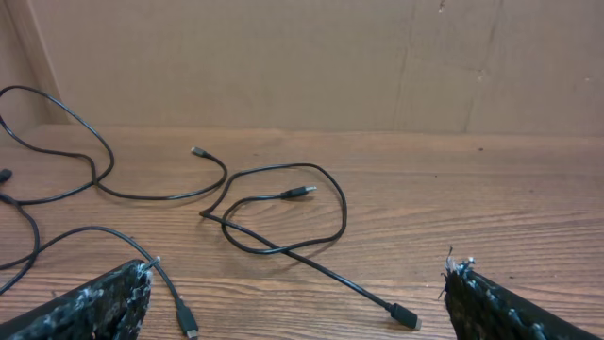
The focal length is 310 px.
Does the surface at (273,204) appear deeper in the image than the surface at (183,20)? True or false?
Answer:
false
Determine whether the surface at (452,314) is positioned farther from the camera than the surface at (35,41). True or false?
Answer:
false
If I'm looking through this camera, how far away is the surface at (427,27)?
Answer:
The camera is 530 millimetres from the surface at (427,27).
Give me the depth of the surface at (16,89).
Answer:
Looks like 582 millimetres.
